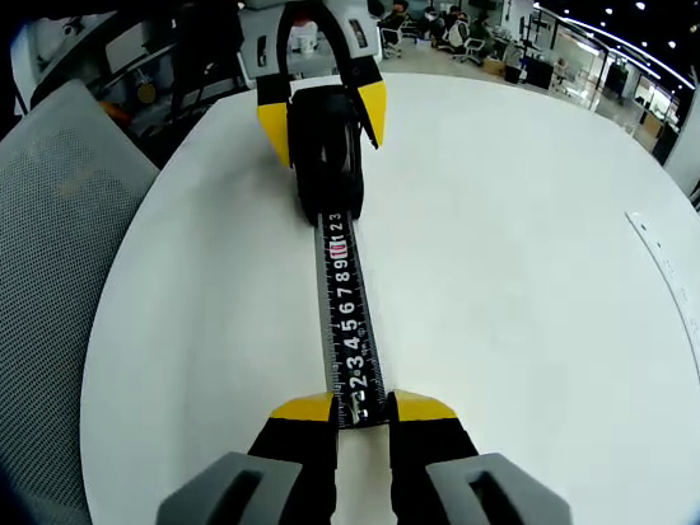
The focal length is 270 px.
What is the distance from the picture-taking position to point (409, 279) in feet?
0.54

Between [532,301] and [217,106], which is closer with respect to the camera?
[532,301]

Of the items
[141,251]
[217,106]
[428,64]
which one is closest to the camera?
[141,251]

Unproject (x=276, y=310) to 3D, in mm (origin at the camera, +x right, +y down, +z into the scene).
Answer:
(-43, 29, 155)

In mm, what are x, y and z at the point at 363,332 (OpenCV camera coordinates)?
(7, 35, 132)

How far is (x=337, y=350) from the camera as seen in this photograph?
0.419 ft

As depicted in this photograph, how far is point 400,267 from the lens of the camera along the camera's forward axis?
0.17m

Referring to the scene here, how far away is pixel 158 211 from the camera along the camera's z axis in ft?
0.73

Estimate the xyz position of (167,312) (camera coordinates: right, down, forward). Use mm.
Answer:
(-128, 34, 156)

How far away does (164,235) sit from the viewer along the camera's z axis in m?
0.20

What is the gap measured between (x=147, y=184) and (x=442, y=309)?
365 mm

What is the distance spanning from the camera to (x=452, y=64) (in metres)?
3.33

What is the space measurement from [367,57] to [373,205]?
0.11m

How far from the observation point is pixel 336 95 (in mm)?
148

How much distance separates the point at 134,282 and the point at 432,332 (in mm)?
228

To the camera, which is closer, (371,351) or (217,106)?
(371,351)

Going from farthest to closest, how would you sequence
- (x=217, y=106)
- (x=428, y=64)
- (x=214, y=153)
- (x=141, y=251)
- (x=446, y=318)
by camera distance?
(x=428, y=64)
(x=217, y=106)
(x=214, y=153)
(x=141, y=251)
(x=446, y=318)

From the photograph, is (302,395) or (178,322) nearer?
(302,395)

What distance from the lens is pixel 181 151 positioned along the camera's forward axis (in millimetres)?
301

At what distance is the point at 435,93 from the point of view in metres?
0.37

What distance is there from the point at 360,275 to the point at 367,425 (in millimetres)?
82

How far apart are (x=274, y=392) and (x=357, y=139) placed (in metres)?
0.15

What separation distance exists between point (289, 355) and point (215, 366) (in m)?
0.05
